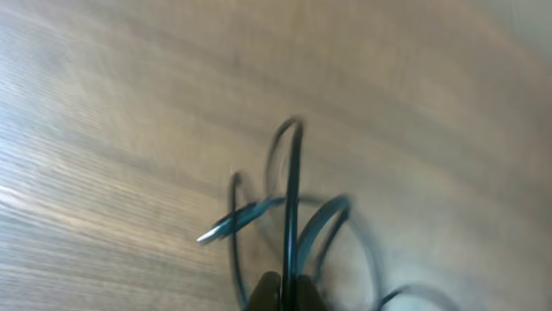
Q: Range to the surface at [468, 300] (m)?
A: About 0.320 m
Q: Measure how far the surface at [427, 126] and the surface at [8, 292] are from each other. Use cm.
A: About 31.3 cm
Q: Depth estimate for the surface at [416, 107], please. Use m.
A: About 0.321 m
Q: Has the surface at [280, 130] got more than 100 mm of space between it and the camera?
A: Yes
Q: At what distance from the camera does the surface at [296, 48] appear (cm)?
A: About 27.6 cm
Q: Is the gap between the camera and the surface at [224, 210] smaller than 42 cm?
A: Yes
